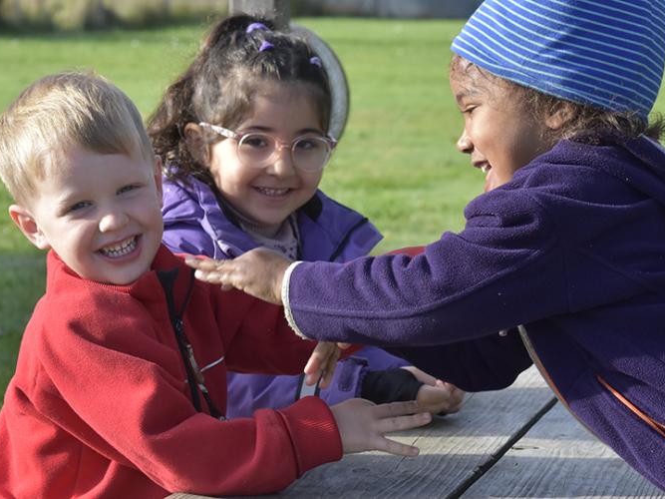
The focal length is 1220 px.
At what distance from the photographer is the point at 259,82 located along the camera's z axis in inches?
127

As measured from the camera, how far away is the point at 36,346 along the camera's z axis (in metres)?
2.24

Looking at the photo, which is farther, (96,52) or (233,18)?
(96,52)

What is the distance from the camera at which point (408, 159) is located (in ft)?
38.7

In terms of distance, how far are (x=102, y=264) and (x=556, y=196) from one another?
867 millimetres

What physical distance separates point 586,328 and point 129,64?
17593mm

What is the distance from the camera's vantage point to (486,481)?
2502 millimetres

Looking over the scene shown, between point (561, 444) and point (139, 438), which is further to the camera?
point (561, 444)

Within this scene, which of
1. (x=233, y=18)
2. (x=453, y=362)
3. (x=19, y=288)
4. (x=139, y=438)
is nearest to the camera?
(x=139, y=438)

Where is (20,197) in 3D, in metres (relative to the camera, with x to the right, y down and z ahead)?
(-0.61, -0.10, 2.39)

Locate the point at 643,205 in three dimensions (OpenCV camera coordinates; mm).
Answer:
(560, -80, 2202)

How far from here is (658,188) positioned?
2223 mm

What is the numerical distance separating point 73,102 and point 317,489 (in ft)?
2.90

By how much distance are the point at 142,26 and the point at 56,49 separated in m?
7.38

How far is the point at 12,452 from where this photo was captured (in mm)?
2420

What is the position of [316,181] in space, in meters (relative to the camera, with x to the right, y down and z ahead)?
(-0.04, -0.18, 3.28)

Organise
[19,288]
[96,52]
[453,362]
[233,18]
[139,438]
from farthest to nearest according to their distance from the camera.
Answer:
[96,52] > [19,288] > [233,18] > [453,362] > [139,438]

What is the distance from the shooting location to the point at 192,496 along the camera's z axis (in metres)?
2.22

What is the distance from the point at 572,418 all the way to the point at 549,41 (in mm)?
1052

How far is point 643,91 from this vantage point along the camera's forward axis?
2.35m

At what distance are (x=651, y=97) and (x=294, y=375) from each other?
1.12 m

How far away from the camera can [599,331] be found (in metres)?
2.19

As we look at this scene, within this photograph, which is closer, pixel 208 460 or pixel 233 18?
pixel 208 460
